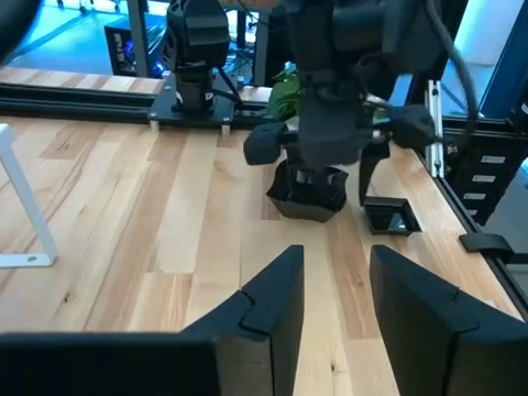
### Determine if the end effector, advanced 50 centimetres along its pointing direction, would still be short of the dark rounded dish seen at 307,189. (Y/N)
N

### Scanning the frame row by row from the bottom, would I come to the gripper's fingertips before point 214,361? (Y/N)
N.

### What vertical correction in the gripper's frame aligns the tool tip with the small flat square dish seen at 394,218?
The gripper's vertical error to the small flat square dish seen at 394,218, expressed in its own frame, is 11.2 centimetres down.

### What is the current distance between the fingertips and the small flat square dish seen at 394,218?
34.0 centimetres in a straight line.

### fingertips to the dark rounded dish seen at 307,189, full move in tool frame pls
The TCP reaches the dark rounded dish seen at 307,189 after a tool-frame translation of 1.1 centimetres left, 6.8 centimetres down and 28.2 centimetres forward.

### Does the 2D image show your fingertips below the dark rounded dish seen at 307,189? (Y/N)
Y.

